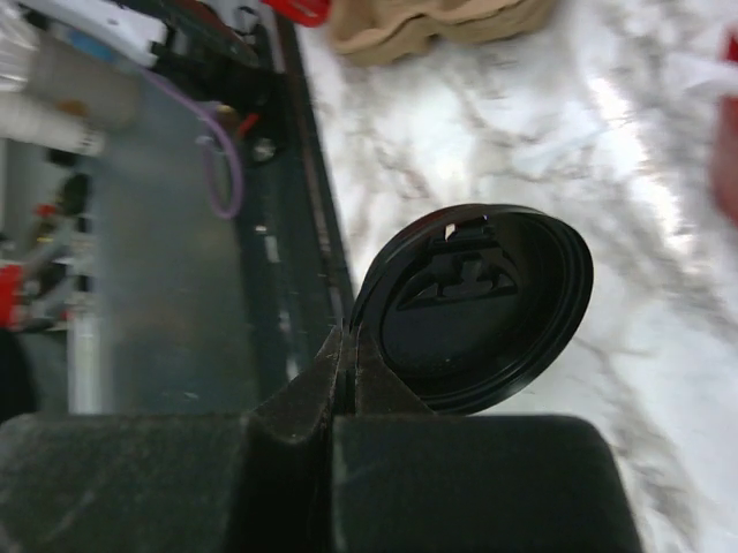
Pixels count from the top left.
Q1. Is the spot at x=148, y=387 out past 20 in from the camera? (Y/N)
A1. Y.

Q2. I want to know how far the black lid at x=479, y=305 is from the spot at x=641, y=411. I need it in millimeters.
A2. 215 mm.

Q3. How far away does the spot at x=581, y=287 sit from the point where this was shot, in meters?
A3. 0.171 m.

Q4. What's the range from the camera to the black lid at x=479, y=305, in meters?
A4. 0.173 m.

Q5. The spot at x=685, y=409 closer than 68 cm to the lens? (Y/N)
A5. Y.

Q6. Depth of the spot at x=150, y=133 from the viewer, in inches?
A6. 29.7 in.

